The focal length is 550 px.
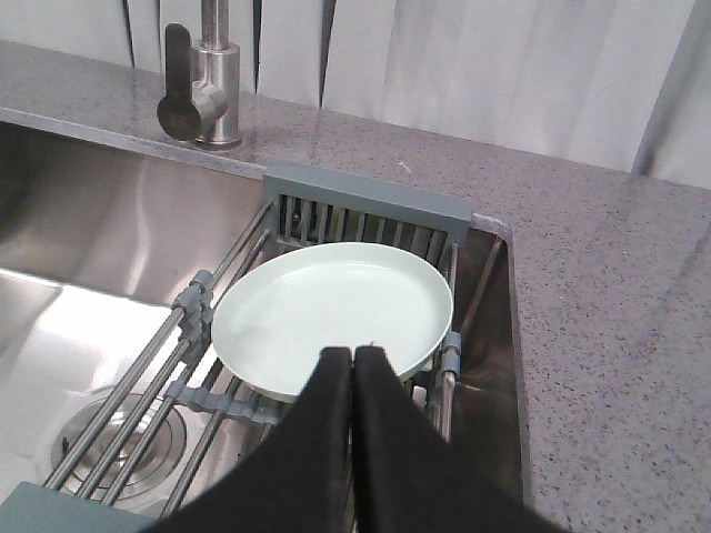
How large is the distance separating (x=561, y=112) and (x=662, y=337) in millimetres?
316

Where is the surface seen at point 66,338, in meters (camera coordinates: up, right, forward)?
(-0.092, -0.303, 0.578)

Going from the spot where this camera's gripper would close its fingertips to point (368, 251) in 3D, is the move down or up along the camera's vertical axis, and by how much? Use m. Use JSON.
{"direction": "up", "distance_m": 0.029}

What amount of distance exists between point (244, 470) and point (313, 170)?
46.5 centimetres

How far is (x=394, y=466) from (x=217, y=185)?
487 mm

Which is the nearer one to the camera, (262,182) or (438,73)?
(262,182)

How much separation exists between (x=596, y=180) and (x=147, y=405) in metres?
0.50

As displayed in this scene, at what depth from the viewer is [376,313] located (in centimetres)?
43.7

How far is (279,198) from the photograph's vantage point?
515 millimetres

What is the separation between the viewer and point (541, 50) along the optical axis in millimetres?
586

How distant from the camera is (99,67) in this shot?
0.67 metres

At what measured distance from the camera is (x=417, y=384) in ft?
1.32

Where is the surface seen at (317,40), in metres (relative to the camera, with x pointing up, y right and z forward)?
(0.239, -0.043, 0.623)

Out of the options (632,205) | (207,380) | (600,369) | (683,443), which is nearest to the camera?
(683,443)

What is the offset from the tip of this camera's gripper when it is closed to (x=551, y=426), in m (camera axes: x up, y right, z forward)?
(-0.068, 0.109, 0.186)

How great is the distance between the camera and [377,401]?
91 mm

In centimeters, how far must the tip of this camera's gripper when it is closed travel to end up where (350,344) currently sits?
29.2

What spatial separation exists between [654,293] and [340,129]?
358 mm

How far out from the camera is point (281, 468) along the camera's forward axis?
0.07m

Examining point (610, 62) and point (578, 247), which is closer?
point (578, 247)

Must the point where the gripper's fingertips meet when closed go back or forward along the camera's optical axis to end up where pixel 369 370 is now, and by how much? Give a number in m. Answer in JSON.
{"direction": "back", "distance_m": 0.018}

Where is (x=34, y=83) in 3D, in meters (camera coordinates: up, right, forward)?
(0.184, -0.351, 0.604)

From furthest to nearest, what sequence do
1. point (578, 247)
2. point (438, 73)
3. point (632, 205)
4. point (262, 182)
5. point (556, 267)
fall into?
1. point (438, 73)
2. point (632, 205)
3. point (262, 182)
4. point (578, 247)
5. point (556, 267)

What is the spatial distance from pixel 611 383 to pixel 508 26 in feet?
1.29

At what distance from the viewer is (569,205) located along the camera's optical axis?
0.54m

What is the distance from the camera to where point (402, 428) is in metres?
0.08

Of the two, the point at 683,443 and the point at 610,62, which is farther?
the point at 610,62
